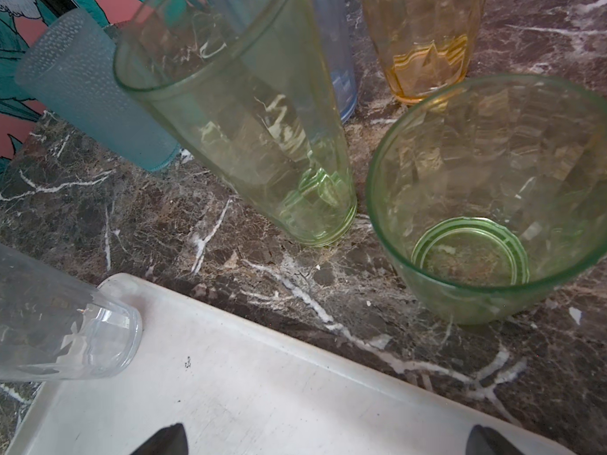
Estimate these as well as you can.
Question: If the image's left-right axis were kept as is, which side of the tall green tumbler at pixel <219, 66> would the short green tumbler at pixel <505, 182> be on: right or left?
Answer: right

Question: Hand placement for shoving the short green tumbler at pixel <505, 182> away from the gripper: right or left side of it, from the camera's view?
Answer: left

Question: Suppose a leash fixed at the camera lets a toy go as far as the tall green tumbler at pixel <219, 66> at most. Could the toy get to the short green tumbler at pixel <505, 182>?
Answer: no

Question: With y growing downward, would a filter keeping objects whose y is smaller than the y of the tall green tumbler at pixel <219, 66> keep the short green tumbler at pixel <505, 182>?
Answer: no

